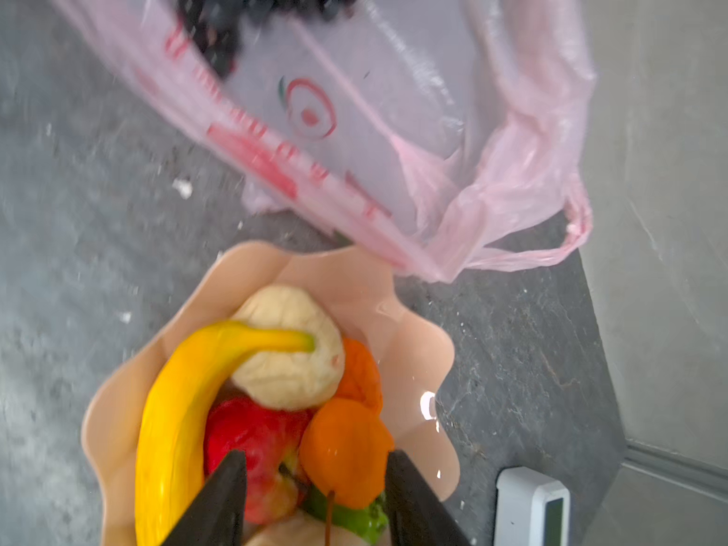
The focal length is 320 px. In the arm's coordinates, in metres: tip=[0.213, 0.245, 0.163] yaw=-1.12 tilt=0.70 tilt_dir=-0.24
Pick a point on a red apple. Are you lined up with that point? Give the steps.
Red apple: pixel (251, 428)
Spot straight below the gripper: (234, 387)
Error right in the image: about 0.010 m
Error up in the image: about -0.023 m
Image right, in the arm's axes = (cos(yaw), sin(yaw)) = (cos(-1.12), sin(-1.12)) = (0.436, -0.900)
Image up, in the arm's axes = (-sin(yaw), cos(yaw)) = (0.900, 0.436)
Move = error right * image right + error up * image up = 0.010 * (0.436, -0.900) + (-0.023) * (0.900, 0.436) = (-0.016, -0.019) m
Goal = tip + move = (0.213, 0.245) + (-0.016, -0.019) = (0.197, 0.226) m
Distance to move = sqrt((-0.016)^2 + (-0.019)^2) = 0.025 m
Lined up (within 0.02 m)? 0.025 >= 0.02, so no
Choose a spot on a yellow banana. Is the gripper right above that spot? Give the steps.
Yellow banana: pixel (220, 346)
Spot straight below the gripper: (234, 387)
Error right in the image: about -0.011 m
Error up in the image: about 0.024 m
Image right, in the arm's axes = (cos(yaw), sin(yaw)) = (cos(-1.12), sin(-1.12)) = (0.436, -0.900)
Image up, in the arm's axes = (-sin(yaw), cos(yaw)) = (0.900, 0.436)
Move = error right * image right + error up * image up = -0.011 * (0.436, -0.900) + 0.024 * (0.900, 0.436) = (0.017, 0.020) m
Goal = tip + move = (0.213, 0.245) + (0.017, 0.020) = (0.230, 0.265) m
Distance to move = sqrt(0.017^2 + 0.020^2) = 0.026 m
Lined up (within 0.02 m)? 0.026 >= 0.02, so no
